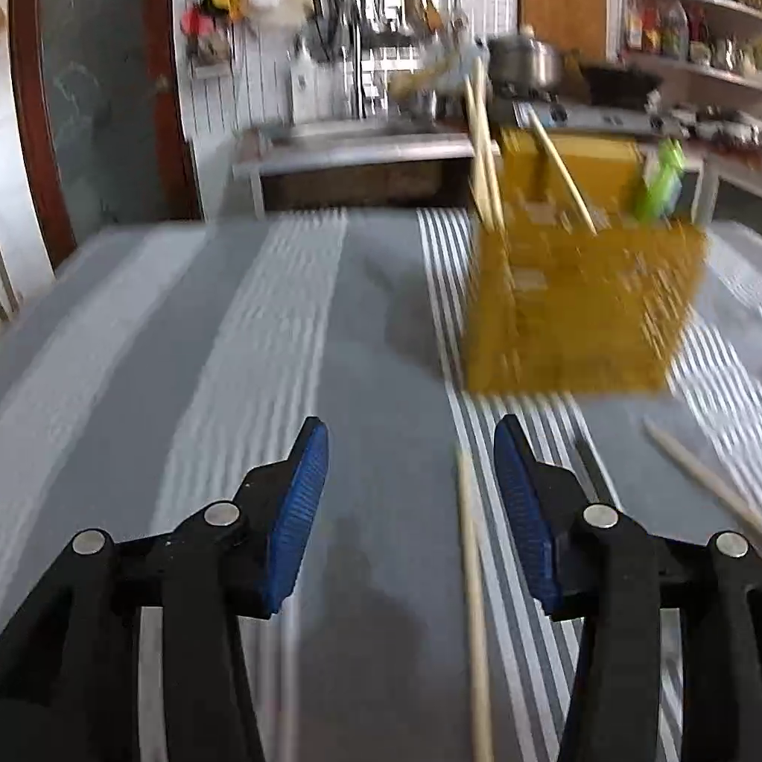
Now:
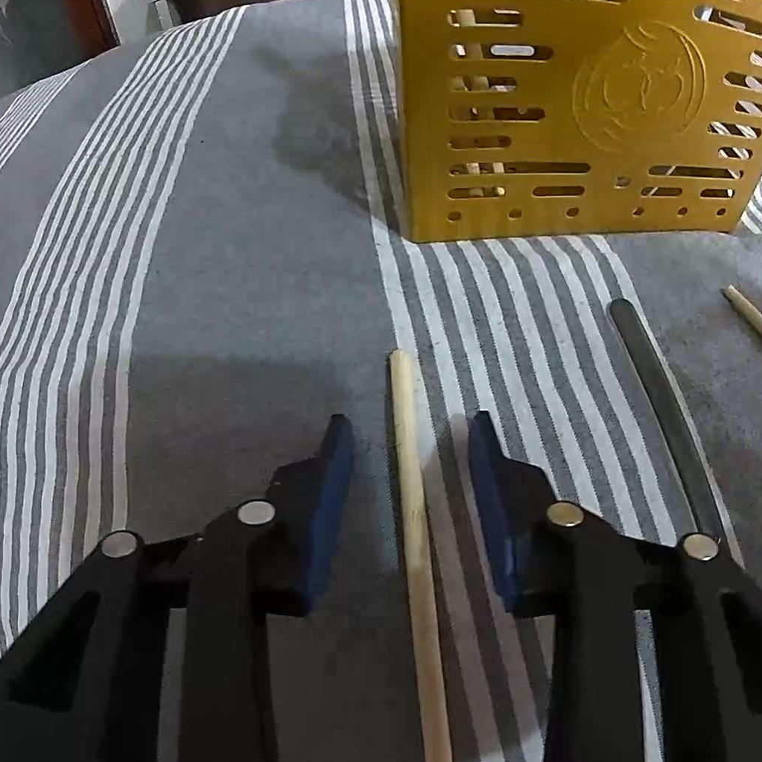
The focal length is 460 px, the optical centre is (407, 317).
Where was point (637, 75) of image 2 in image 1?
[588, 315]
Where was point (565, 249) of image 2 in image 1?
[551, 407]
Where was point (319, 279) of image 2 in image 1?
[421, 414]
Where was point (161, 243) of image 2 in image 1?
[323, 383]
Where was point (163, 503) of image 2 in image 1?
[336, 508]
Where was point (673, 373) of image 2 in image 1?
[604, 467]
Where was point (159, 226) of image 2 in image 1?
[319, 373]
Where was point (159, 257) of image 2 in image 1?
[323, 391]
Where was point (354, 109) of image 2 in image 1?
[434, 318]
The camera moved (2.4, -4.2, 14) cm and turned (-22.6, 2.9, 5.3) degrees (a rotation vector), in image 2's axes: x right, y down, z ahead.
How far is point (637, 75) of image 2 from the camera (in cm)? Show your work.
Same point in image 1: (588, 315)
Lens distortion: too large to triangulate
Estimated depth ≈ 11.3 cm
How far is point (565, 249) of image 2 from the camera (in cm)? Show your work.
Same point in image 1: (551, 407)
Lens distortion: too large to triangulate
Estimated depth ≈ 15.9 cm
